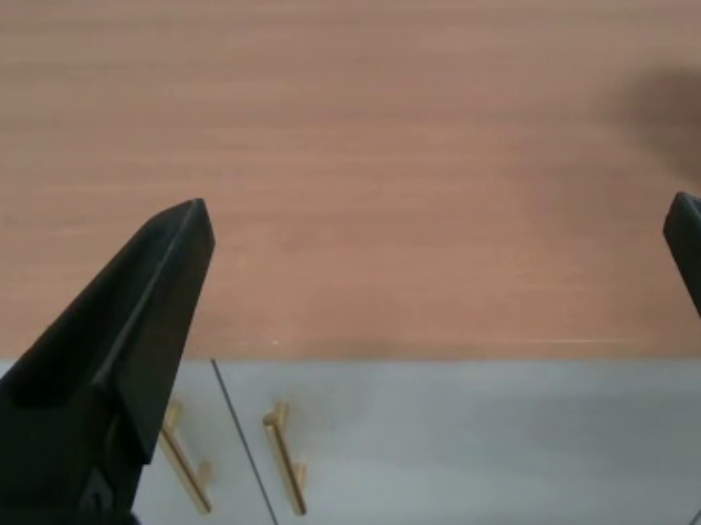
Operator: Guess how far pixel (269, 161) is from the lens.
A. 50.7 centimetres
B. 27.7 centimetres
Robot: A. 50.7 centimetres
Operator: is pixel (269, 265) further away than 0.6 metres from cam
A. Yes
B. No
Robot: B. No
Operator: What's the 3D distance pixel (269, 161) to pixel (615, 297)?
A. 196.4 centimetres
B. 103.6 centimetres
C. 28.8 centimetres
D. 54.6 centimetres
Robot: C. 28.8 centimetres
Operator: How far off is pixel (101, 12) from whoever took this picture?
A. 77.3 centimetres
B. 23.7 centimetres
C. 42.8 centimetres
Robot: A. 77.3 centimetres
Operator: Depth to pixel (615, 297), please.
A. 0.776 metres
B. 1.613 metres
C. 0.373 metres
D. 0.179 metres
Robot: C. 0.373 metres
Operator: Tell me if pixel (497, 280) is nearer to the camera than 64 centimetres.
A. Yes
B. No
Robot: A. Yes
